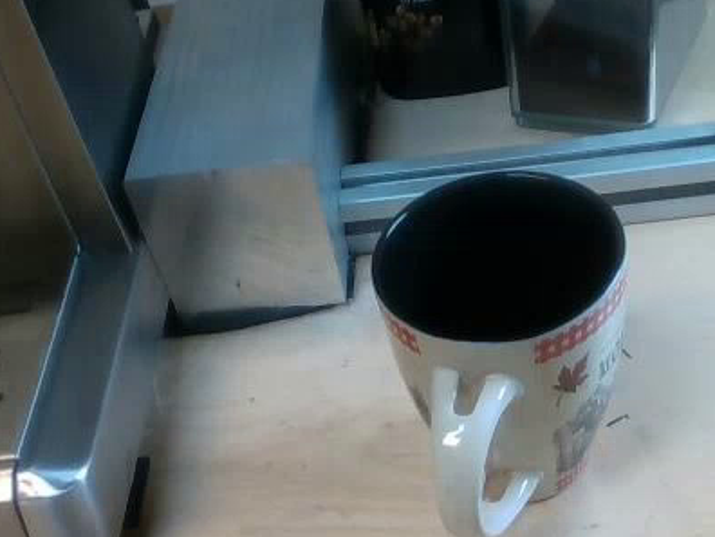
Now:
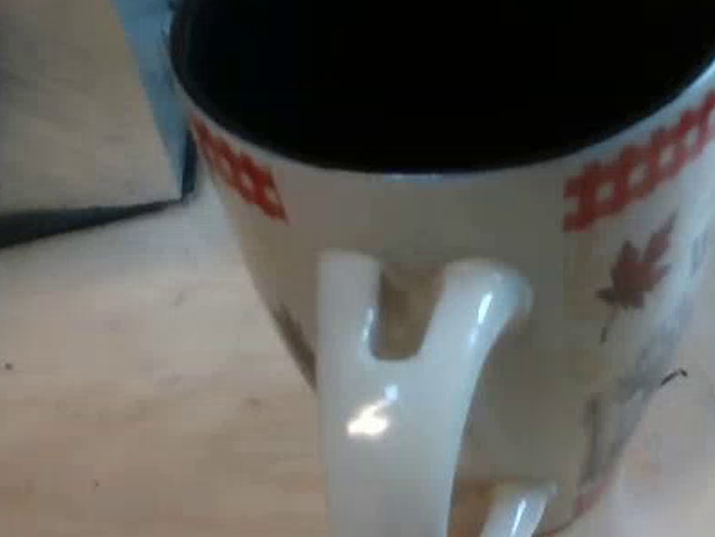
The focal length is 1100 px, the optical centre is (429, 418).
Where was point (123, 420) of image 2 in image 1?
[317, 432]
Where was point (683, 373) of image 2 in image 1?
[626, 417]
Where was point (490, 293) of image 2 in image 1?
[503, 388]
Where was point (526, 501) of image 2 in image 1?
[527, 480]
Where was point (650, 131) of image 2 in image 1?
[569, 326]
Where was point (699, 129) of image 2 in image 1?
[594, 323]
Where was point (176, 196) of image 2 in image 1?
[343, 300]
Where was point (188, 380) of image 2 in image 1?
[352, 411]
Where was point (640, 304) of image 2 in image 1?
[574, 391]
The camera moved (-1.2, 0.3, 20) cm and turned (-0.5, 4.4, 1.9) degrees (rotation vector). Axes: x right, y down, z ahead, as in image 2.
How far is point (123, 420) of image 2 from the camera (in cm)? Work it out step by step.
Match in image 1: (317, 432)
Lens distortion: small
With the camera's turn undone = (317, 432) rotated by (0.5, -4.4, -1.9) degrees = (231, 428)
Disparity in x = 231 − 123 = 108 px
Pixels from centre = 231 − 429 = -198 px
Depth = (focal length × move right − pixels from centre × move ahead) ÷ disparity = (1100 × (-1.2) − (-198) × 20) ÷ 108 = (-1320 − (-3960)) ÷ 108 = 2640 ÷ 108 = 24.4 cm
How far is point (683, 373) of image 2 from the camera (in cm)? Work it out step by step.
Match in image 1: (626, 417)
Lens distortion: small
With the camera's turn undone = (626, 417) rotated by (0.5, -4.4, -1.9) degrees = (540, 402)
Disparity in x = 540 − 683 = -143 px
Pixels from centre = 540 − 429 = 111 px
Depth = (focal length × move right − pixels from centre × move ahead) ÷ disparity = (1100 × (-1.2) − 111 × 20) ÷ (-143) = (-1320 − 2220) ÷ (-143) = -3540 ÷ (-143) = 24.8 cm
